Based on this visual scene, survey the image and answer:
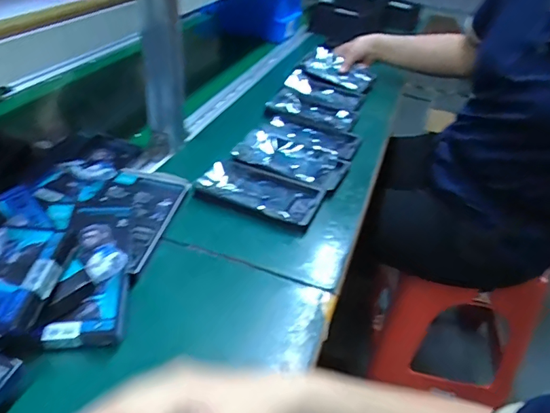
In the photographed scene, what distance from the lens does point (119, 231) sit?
483 mm

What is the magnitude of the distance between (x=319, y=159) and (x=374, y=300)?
0.581 meters

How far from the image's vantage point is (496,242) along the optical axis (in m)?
0.813

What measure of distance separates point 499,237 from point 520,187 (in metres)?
0.098

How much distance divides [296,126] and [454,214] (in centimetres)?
32.9

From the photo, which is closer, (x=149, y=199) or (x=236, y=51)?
(x=149, y=199)

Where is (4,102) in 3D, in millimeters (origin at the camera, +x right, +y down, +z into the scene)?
(-477, -184, 794)

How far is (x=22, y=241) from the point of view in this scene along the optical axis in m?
0.404

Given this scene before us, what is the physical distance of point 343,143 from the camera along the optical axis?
0.756 metres

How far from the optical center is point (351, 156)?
0.708 metres

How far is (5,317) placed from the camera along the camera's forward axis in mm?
356

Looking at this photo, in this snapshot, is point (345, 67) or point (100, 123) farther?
point (100, 123)

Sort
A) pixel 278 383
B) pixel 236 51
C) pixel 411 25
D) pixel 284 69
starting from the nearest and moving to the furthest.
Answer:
pixel 278 383 → pixel 284 69 → pixel 236 51 → pixel 411 25

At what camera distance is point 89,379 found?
386 millimetres

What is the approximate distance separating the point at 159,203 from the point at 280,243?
6.23 inches

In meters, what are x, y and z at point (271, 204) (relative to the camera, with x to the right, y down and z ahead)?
(-0.004, -0.003, 0.601)

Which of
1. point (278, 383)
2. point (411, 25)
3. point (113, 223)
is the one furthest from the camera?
point (411, 25)

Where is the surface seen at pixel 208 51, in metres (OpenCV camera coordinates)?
(-0.206, -0.482, 1.398)

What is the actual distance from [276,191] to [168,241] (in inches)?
6.70

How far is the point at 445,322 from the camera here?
1340mm

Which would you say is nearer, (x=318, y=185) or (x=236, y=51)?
(x=318, y=185)

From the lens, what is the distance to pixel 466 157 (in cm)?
84.5

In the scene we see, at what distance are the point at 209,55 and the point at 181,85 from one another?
80.9 cm
